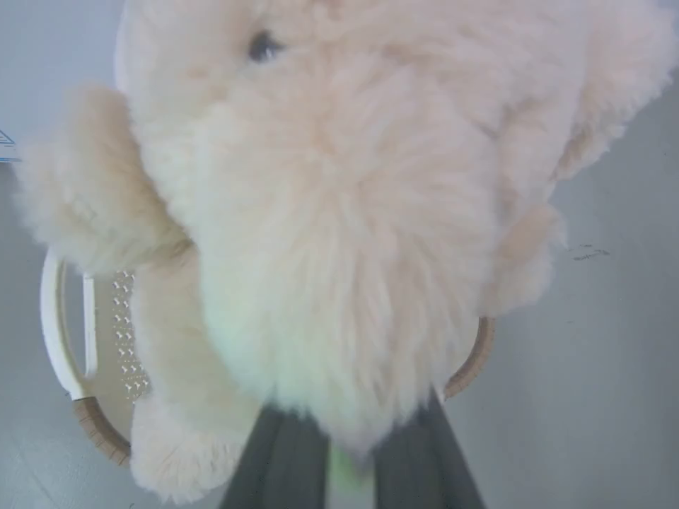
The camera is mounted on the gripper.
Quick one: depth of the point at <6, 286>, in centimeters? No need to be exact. about 35 cm
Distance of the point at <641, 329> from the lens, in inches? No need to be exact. about 20 in
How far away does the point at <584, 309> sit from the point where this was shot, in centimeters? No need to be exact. about 48 cm
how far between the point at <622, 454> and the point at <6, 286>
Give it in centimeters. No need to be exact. about 75 cm
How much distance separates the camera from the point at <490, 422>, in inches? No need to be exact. about 16 in
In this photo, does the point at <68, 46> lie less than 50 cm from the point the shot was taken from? yes
